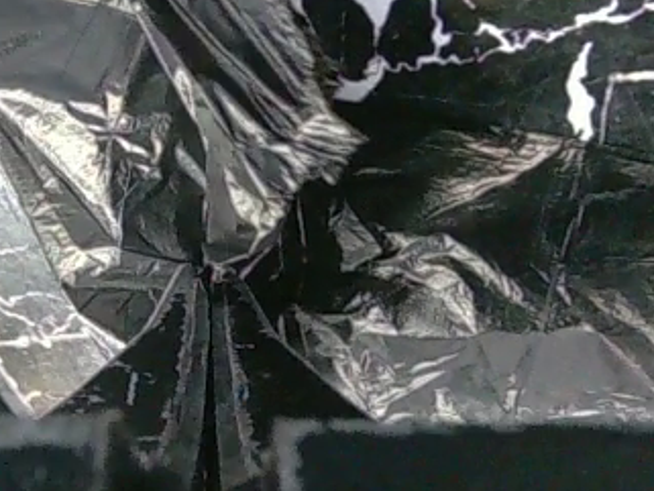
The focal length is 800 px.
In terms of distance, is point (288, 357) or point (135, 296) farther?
point (135, 296)

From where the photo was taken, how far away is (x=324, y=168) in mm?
127

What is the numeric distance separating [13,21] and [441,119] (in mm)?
80

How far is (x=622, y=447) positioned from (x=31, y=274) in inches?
8.07

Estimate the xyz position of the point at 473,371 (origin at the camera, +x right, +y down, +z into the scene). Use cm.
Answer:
(2.7, 2.3, 15.6)

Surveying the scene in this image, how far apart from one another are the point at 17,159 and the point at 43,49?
0.025m

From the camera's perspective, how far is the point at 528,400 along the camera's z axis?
0.152 metres

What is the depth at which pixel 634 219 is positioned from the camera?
12.3cm

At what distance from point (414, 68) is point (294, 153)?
2.3 centimetres

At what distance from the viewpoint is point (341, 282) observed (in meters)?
0.159

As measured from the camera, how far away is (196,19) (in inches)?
4.76

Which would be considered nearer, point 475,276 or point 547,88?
point 547,88

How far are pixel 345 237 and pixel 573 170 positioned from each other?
45 mm

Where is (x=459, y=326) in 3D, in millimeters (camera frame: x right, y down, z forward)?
(24, 15, 151)

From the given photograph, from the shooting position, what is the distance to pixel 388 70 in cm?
12.8

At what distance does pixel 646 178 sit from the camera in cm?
11.8

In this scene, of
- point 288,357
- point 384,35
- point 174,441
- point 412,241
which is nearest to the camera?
point 174,441

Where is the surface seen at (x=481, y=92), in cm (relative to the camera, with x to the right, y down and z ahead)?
(2.3, -2.3, 12.2)

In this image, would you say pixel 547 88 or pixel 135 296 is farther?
pixel 135 296

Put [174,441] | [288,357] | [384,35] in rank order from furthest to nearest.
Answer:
[384,35], [288,357], [174,441]

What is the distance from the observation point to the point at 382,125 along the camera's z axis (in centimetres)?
13.4

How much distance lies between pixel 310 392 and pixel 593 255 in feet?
0.196

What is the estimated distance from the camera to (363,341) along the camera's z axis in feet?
0.543
